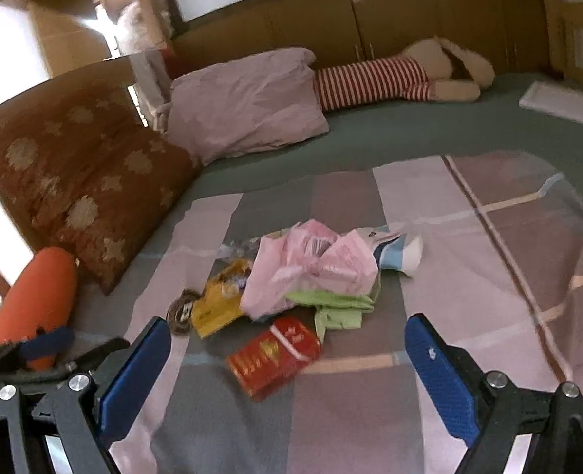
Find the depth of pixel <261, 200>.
Around 23.2 inches.
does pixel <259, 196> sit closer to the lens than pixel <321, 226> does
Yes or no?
no
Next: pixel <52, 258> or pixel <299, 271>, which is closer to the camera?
Pixel <299, 271>, by the look of it.
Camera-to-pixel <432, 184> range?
The camera is 18.9 inches from pixel <432, 184>.
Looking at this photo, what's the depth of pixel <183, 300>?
16.6 inches or so.
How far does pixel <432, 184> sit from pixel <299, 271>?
Close to 13.5 inches.
